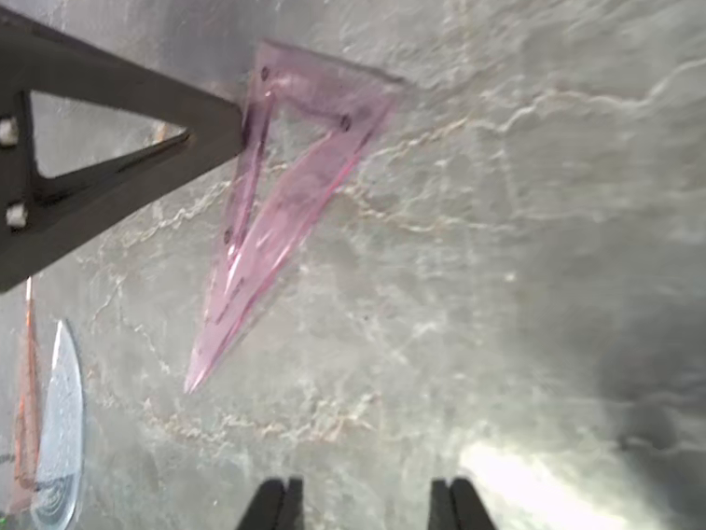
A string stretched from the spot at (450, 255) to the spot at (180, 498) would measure 15.1 cm.
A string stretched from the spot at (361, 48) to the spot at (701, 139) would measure 8.6 cm.
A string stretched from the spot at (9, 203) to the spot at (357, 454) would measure 10.2 cm.
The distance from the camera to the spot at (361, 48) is 15.7 cm.
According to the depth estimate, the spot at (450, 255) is 13.9 cm from the camera.
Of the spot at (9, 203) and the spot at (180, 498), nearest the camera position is the spot at (9, 203).
